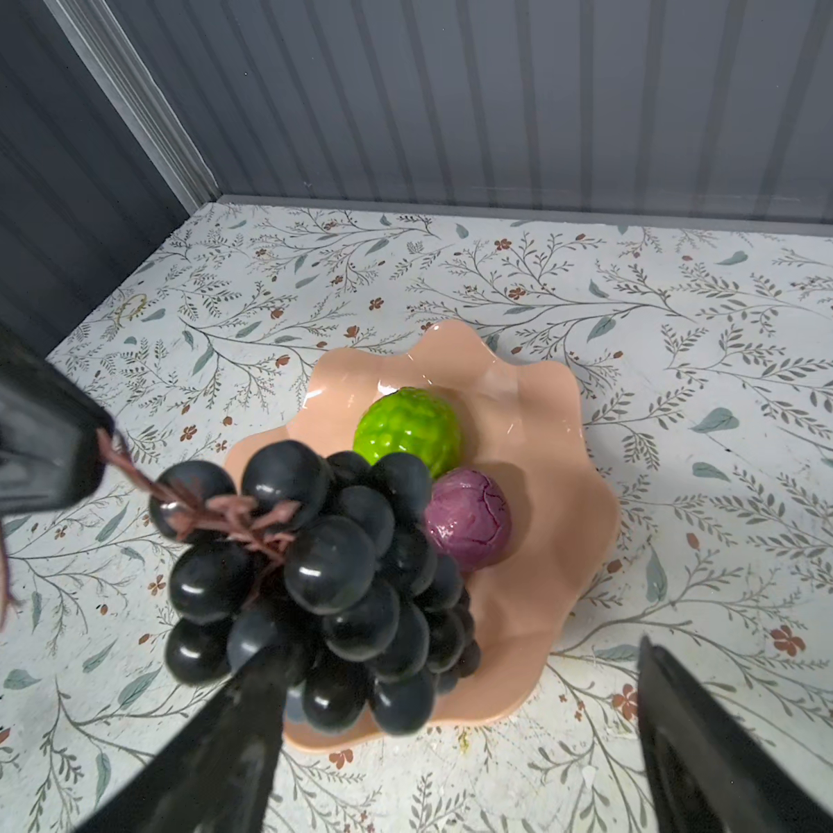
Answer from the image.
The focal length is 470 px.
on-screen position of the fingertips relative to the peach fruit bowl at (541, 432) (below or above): below
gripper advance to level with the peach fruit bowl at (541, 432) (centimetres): 20.8
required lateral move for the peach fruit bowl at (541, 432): right
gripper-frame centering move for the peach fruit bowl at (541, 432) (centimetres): right by 5.5, down by 6.7
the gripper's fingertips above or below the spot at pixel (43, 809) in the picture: above
